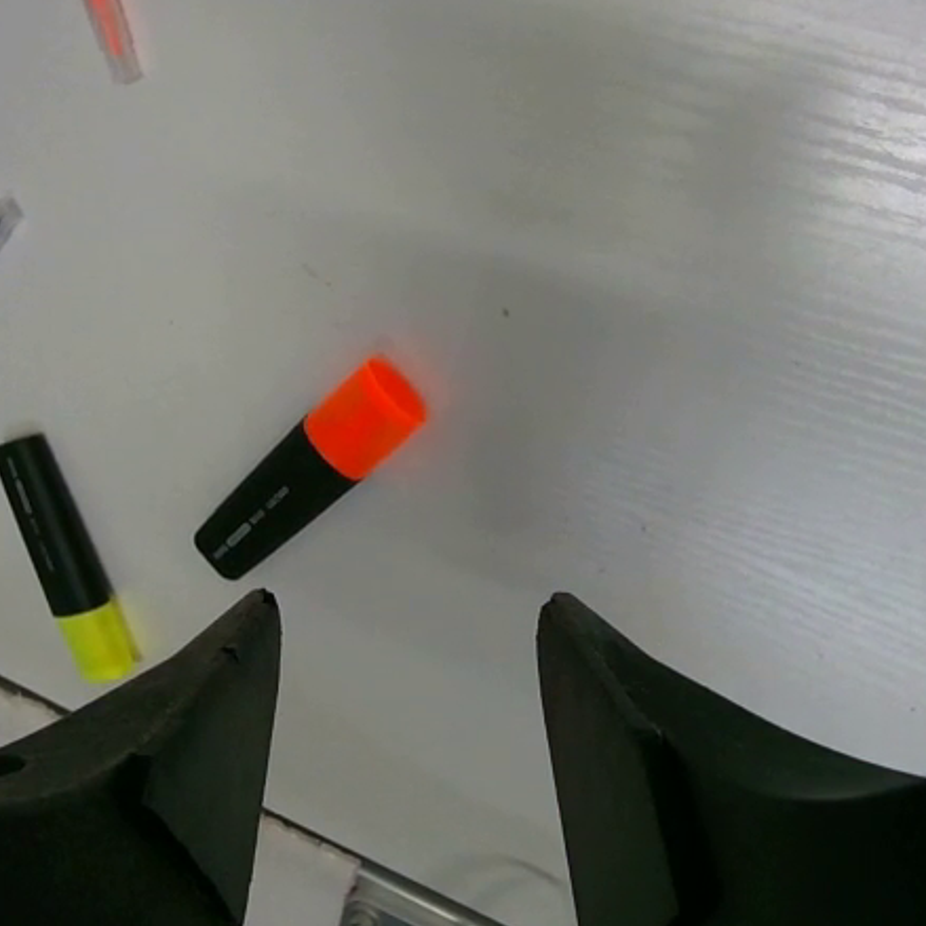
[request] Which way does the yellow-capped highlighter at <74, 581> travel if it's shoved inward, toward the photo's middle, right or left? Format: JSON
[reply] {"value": "right"}
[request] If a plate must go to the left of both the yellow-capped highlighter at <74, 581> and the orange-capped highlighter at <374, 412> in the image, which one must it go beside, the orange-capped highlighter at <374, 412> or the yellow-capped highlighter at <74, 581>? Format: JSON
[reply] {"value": "the yellow-capped highlighter"}
